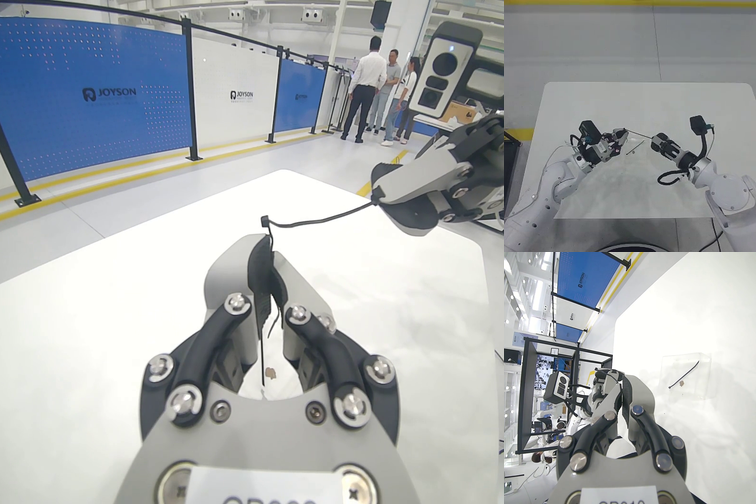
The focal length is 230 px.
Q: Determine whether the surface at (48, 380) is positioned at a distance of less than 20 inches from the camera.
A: Yes.
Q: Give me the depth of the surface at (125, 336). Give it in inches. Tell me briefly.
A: Maybe 10.8 inches.
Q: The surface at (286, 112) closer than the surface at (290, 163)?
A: No.
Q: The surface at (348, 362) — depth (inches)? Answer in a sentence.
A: Its depth is about 2.8 inches.
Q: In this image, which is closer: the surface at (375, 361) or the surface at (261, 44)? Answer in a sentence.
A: The closer one is the surface at (375, 361).
